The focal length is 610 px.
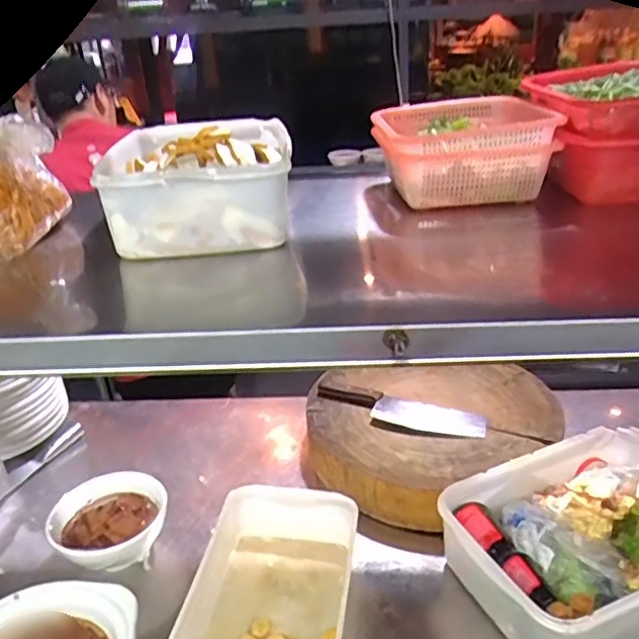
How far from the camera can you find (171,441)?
1.252m

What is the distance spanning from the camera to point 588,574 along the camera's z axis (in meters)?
0.793

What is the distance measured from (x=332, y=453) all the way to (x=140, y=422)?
50.2cm

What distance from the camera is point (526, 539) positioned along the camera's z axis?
82.2 centimetres

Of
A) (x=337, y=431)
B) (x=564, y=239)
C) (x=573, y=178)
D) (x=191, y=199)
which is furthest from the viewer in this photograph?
(x=337, y=431)

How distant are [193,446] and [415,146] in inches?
31.01

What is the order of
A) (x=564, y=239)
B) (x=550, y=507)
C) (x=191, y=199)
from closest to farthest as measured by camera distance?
(x=191, y=199) < (x=564, y=239) < (x=550, y=507)

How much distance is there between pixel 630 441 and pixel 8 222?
38.22 inches

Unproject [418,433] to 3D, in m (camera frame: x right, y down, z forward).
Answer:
(0.178, 0.206, 1.103)

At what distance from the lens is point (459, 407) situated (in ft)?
3.778

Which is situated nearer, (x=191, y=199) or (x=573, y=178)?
(x=191, y=199)

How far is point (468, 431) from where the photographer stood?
1.099 metres

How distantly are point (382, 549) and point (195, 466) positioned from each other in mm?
406

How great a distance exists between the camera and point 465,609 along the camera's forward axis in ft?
2.889

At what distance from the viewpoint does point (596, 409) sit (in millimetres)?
1267

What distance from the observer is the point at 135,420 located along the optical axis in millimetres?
1332

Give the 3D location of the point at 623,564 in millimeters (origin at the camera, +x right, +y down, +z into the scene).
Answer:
(396, 320, 794)

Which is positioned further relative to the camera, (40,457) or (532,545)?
(40,457)

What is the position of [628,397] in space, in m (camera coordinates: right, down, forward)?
(0.616, 0.156, 1.214)

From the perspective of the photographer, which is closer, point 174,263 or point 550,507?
point 174,263

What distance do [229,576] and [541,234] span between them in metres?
0.660

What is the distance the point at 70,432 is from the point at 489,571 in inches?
35.00

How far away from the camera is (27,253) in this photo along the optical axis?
70.8cm
